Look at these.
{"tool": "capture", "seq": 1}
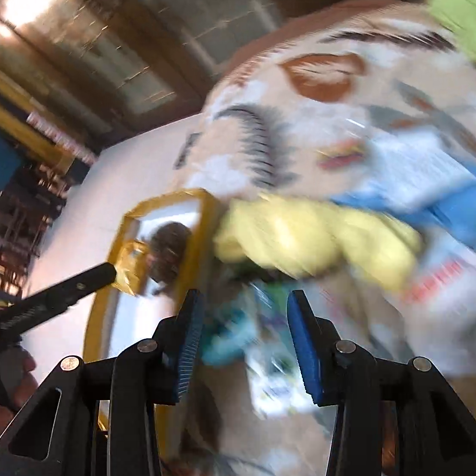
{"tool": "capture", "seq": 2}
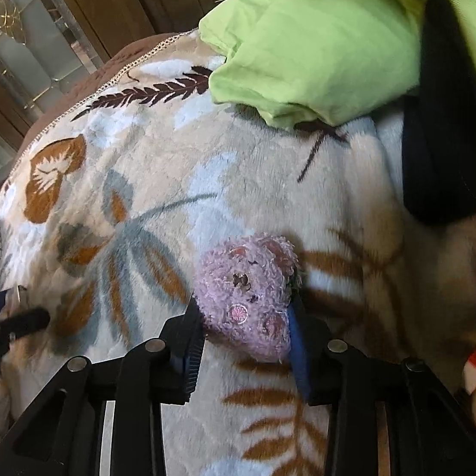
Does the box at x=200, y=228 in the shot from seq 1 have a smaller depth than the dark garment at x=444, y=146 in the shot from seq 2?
no
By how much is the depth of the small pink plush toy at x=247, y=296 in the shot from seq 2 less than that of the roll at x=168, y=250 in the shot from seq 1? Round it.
0.17 metres
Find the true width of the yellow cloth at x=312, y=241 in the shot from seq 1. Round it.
0.06 metres
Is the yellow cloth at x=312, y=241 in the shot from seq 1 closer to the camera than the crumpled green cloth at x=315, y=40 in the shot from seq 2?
no
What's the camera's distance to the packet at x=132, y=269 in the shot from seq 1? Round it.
0.32 metres
